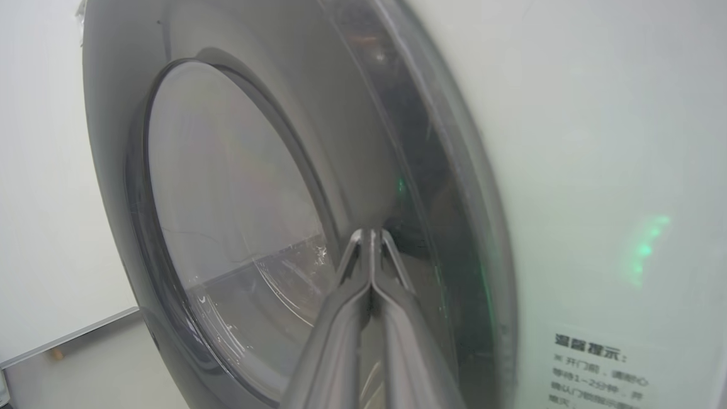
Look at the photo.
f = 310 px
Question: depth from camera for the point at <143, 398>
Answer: 675 mm

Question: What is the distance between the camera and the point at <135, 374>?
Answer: 757 mm

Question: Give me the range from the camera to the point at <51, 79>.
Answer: 719 mm

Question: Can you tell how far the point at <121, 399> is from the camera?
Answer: 675 mm

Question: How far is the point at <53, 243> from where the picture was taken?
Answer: 767 mm

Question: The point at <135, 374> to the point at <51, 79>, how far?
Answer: 760 mm

